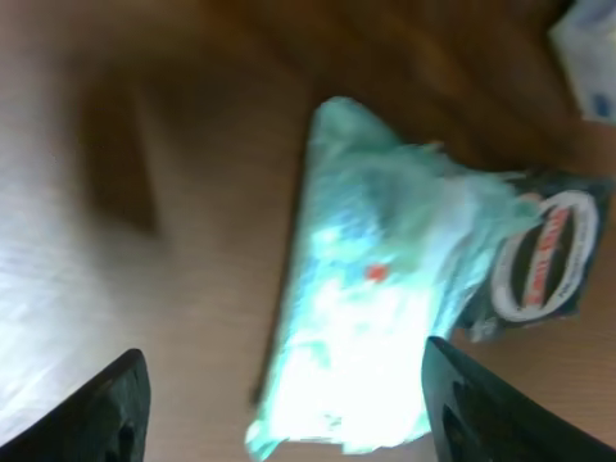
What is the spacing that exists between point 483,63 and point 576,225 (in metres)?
0.07

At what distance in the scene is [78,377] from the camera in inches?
4.92

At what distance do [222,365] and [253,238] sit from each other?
0.05 metres

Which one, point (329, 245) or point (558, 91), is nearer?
point (329, 245)

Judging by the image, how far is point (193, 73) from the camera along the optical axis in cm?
11.2

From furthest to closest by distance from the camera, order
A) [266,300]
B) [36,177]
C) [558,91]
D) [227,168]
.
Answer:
[558,91] > [266,300] > [227,168] > [36,177]

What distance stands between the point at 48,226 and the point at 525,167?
0.18 metres

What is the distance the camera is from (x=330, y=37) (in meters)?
0.13

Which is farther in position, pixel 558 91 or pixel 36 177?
pixel 558 91

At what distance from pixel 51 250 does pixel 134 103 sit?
4.7 cm

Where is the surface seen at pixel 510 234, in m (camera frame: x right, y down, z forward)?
(0.071, 0.001, 0.153)

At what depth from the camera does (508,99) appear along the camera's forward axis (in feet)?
0.55

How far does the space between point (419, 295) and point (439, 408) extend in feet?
0.16

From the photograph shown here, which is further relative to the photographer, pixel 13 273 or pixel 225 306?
pixel 225 306

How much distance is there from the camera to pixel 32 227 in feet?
0.35

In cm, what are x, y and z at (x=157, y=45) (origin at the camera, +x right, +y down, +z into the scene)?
(-4.0, -4.9, 10.6)

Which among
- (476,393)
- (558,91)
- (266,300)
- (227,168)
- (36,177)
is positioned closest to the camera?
(476,393)

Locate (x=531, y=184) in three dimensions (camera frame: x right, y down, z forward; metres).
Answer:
(0.083, -0.018, 0.162)

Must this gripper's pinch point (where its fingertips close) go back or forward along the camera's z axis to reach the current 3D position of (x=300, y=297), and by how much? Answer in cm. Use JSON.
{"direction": "forward", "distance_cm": 3.9}

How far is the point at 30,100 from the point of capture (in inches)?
3.81

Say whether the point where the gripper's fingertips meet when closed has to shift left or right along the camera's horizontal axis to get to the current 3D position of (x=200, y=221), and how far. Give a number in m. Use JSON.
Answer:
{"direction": "left", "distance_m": 0.026}

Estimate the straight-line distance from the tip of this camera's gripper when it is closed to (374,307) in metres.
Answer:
0.05

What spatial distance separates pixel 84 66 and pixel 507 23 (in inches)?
5.68

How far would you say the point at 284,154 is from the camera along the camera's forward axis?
133mm

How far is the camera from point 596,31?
0.15m

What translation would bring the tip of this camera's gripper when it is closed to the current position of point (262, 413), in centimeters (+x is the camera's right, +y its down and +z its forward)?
(-1.0, 3.5, 6.3)

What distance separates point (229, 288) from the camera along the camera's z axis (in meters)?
0.14
